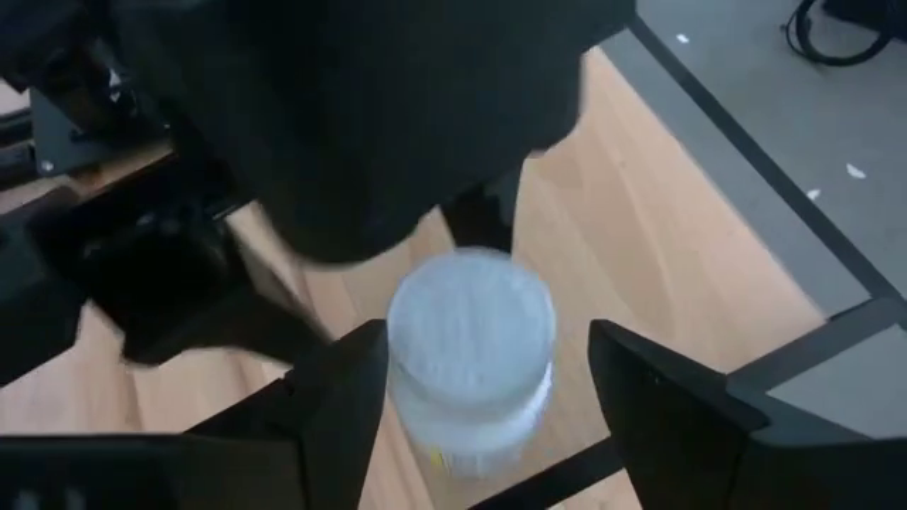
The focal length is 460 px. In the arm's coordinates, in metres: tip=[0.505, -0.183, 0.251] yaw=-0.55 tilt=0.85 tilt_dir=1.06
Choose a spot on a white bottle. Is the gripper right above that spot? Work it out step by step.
White bottle: at (471, 316)
Where the gripper would land: (493, 344)
Error right in the picture: about -0.005 m
Error up in the picture: about 0.009 m
Picture right, in the arm's axes = (cos(yaw), sin(yaw)) = (cos(-0.55), sin(-0.55)) = (0.853, -0.523)
Picture up, in the arm's axes = (-sin(yaw), cos(yaw)) = (0.523, 0.853)
Move = error right * picture right + error up * picture up = -0.005 * (0.853, -0.523) + 0.009 * (0.523, 0.853) = (0.000, 0.010) m
New position = tip + move = (0.505, -0.183) + (0.000, 0.010) = (0.505, -0.173) m
Distance to move = sqrt(0.000^2 + 0.010^2) = 0.010 m
Lined up (within 0.02 m)? 0.010 < 0.02, so yes
